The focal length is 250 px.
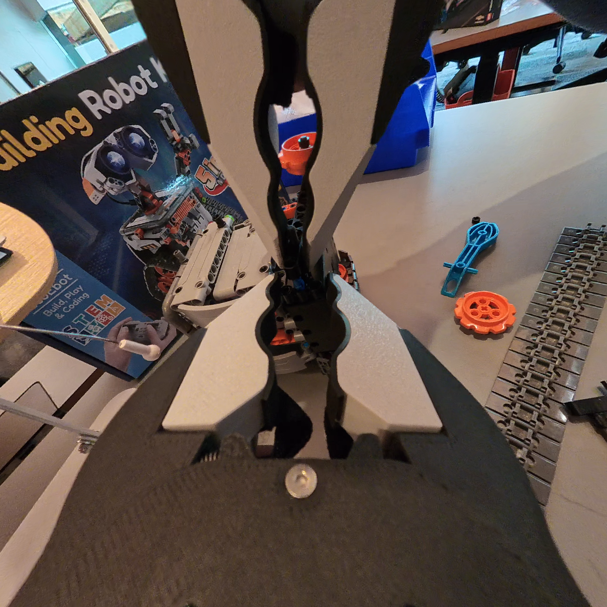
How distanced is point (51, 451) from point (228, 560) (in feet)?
1.176

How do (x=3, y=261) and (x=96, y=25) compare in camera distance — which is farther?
(x=96, y=25)

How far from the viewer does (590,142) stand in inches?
11.49

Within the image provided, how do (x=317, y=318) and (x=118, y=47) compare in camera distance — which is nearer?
(x=317, y=318)

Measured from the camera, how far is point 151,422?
6.3 centimetres

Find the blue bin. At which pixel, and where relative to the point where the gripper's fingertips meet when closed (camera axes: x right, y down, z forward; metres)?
(404, 128), offset (0.133, -0.216, 0.185)

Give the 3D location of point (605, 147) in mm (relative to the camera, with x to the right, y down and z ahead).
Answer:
(331, -171, 279)

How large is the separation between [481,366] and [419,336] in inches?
1.87

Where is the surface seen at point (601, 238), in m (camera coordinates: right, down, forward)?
(0.248, -0.054, 0.212)

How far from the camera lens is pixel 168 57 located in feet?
0.268

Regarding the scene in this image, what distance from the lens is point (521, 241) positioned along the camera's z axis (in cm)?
24.2

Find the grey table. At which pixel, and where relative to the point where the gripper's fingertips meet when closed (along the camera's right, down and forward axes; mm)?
[460,170], offset (208, -160, 186)

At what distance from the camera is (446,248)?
26.5cm

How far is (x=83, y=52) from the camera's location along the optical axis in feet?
15.718

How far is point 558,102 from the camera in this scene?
1.182 feet

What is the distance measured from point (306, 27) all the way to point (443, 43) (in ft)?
5.053

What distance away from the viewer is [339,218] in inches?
4.52

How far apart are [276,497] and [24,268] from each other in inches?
7.68

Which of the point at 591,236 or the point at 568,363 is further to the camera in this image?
the point at 591,236
